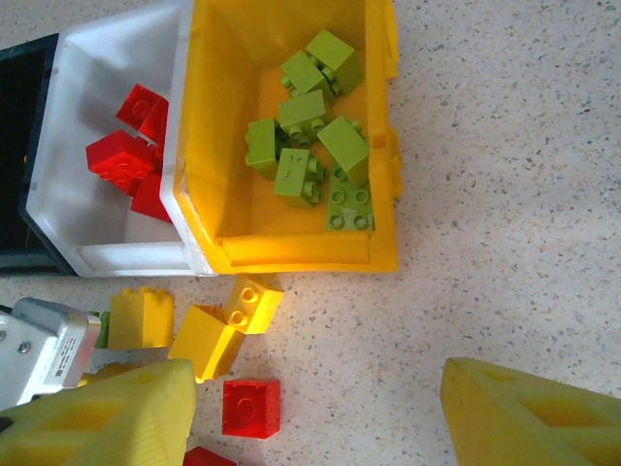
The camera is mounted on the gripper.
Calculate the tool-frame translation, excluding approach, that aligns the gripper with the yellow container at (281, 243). left: 0.8 inches; down: 1.2 inches
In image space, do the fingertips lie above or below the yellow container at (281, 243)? below
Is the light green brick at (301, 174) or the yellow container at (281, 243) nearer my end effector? the yellow container
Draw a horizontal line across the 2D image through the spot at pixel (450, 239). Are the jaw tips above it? no
